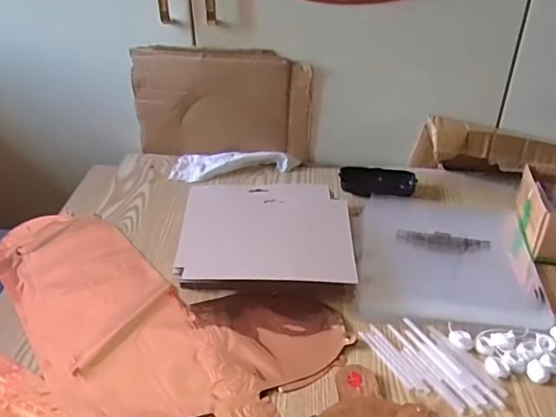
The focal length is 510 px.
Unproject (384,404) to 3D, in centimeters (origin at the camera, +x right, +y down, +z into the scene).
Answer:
(9.6, 17.8, 46.5)

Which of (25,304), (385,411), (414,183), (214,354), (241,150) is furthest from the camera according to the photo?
(241,150)

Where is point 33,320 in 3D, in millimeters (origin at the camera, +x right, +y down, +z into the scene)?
(-271, 124, 554)

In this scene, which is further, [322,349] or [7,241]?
[7,241]

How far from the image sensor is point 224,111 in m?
0.815

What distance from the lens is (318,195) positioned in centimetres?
69.6

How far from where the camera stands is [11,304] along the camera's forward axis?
58.1 centimetres

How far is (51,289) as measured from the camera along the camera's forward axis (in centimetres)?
59.0

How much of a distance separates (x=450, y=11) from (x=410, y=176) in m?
0.416

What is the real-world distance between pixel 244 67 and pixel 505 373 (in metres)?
0.532

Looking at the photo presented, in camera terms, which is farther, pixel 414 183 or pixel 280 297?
pixel 414 183

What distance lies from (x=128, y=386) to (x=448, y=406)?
0.302 meters

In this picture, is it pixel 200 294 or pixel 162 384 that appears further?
pixel 200 294

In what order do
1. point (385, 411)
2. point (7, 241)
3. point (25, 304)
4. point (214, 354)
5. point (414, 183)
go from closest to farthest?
point (385, 411) < point (214, 354) < point (25, 304) < point (7, 241) < point (414, 183)

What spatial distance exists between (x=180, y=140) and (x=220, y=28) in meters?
0.201

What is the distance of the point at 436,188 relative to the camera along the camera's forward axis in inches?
30.99

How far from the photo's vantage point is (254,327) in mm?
544

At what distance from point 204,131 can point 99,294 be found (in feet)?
1.153

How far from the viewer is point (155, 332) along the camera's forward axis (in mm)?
547

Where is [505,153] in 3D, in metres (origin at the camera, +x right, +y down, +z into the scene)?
(0.340, -0.083, 0.774)

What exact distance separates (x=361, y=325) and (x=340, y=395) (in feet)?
0.313

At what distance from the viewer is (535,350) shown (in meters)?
0.514

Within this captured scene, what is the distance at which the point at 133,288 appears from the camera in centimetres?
59.9
